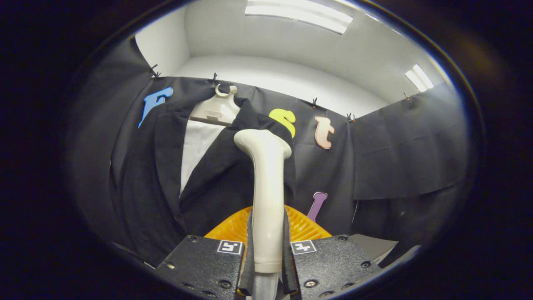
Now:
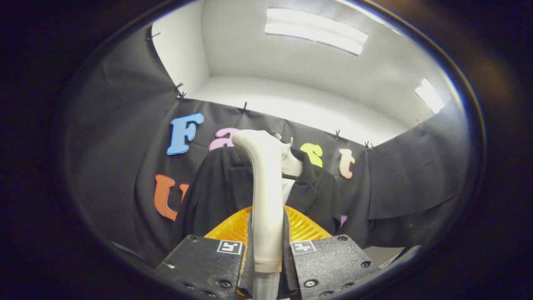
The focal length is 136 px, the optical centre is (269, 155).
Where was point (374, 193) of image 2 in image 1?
[357, 167]
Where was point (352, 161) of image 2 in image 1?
[331, 130]
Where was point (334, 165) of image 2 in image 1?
[310, 133]
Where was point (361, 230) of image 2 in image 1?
[344, 212]
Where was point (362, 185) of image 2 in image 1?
[343, 159]
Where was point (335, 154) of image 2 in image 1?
[311, 122]
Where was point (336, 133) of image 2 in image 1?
[313, 101]
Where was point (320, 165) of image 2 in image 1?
[293, 132]
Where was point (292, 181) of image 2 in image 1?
[223, 127]
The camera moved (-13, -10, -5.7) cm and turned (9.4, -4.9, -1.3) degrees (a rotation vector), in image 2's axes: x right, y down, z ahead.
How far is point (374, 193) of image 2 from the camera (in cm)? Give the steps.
Match in image 1: (357, 167)
Lens distortion: too large to triangulate
Estimated depth ≈ 83.4 cm
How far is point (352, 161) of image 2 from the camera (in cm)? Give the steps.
Match in image 1: (331, 130)
Lens distortion: too large to triangulate
Estimated depth ≈ 94.8 cm
